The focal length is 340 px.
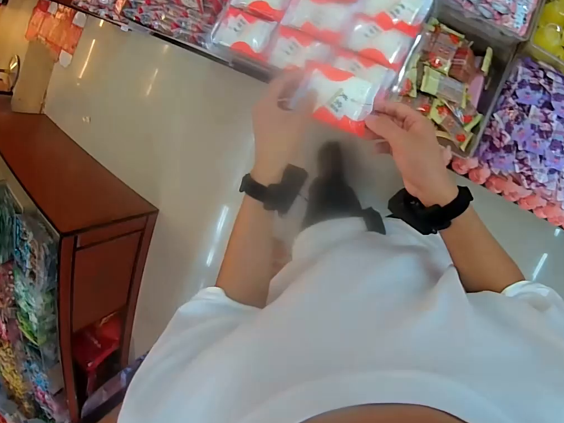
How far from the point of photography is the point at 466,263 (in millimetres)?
383

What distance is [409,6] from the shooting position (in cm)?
45.3

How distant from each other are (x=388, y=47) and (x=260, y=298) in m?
0.433

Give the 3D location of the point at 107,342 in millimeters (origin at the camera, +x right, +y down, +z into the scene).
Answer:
(-1290, 974, 2125)

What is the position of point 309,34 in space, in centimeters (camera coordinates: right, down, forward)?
(4.0, -30.2, 52.9)

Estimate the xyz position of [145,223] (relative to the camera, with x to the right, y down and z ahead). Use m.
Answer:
(-0.750, 0.082, 1.777)

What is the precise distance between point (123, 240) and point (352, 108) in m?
1.646

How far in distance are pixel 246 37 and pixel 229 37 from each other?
3.8cm

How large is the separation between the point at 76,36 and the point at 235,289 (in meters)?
2.381

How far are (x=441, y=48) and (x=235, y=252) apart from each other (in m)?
0.539

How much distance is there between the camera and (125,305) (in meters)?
2.021

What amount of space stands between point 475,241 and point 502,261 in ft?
0.160

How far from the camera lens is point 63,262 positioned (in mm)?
1298

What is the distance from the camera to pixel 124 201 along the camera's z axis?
160.6 centimetres

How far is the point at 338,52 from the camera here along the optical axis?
519mm

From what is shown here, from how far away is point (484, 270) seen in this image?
1.222 feet

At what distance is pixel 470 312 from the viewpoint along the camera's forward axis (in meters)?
0.266

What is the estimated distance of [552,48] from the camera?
418mm
